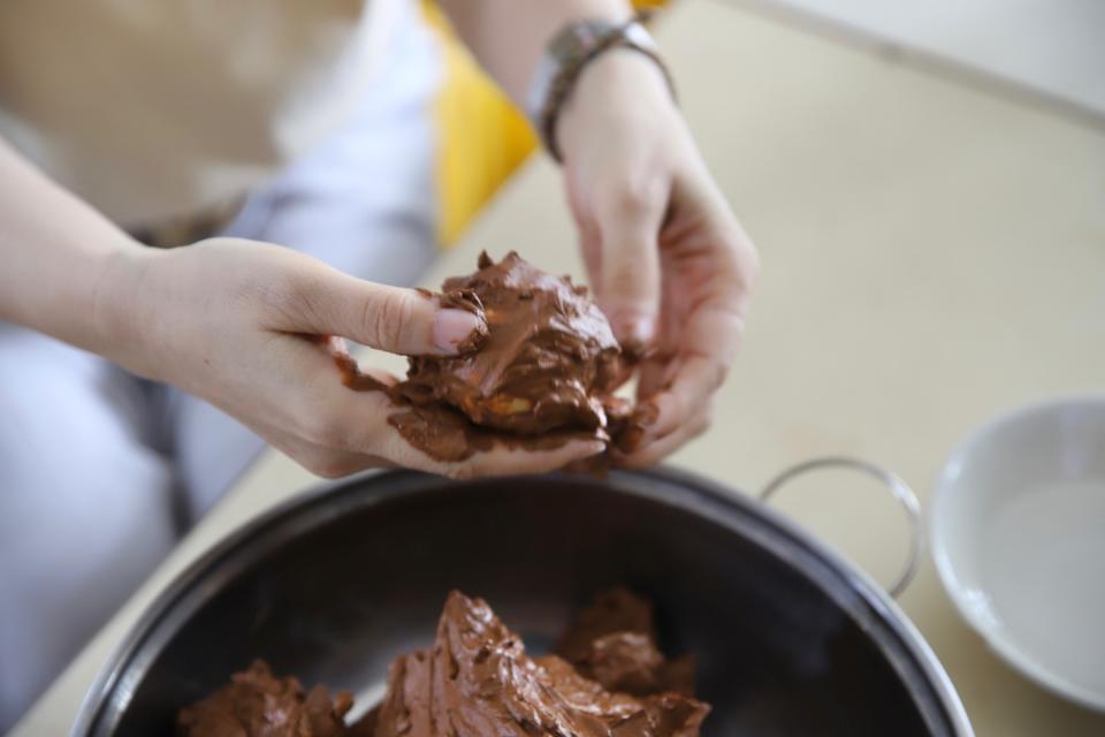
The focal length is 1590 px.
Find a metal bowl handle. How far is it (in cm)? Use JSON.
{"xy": [888, 481], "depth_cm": 54.4}
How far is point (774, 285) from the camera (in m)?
0.632
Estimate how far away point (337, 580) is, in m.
0.500
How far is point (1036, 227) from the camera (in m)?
0.643
